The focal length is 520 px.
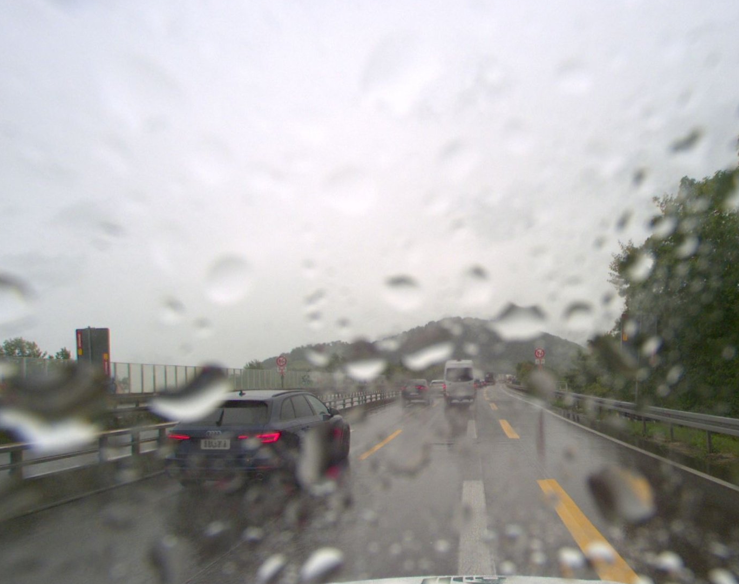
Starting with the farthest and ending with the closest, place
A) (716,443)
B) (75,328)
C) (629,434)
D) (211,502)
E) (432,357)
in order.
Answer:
1. (432,357)
2. (75,328)
3. (629,434)
4. (716,443)
5. (211,502)

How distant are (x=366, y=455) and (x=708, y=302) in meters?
14.8

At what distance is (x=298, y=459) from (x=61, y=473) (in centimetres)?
320

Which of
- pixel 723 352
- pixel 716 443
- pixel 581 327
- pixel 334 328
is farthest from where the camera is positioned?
pixel 334 328

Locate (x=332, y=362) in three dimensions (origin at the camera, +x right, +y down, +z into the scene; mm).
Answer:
(-2491, 5114, 38353)

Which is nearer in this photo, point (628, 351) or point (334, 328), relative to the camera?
point (628, 351)

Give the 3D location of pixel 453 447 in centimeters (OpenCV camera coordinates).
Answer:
(479, 862, 2830)

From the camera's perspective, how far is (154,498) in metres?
7.12

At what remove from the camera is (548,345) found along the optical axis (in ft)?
119

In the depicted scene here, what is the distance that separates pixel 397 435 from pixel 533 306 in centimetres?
2498

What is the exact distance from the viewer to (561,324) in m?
36.0

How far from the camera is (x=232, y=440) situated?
651 cm

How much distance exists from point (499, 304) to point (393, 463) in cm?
2941

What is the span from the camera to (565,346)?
117 feet

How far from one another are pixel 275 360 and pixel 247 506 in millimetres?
32086

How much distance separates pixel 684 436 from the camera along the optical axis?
37.2 feet

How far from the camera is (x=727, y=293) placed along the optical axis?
50.9 ft

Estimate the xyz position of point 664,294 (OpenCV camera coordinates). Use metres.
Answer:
(10.97, -0.01, 18.18)

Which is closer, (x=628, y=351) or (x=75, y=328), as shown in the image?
(x=628, y=351)

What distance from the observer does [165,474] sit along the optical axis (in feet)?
21.2

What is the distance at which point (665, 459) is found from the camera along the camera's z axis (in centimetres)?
879

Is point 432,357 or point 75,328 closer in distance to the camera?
point 75,328

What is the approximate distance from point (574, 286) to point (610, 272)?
11606 mm
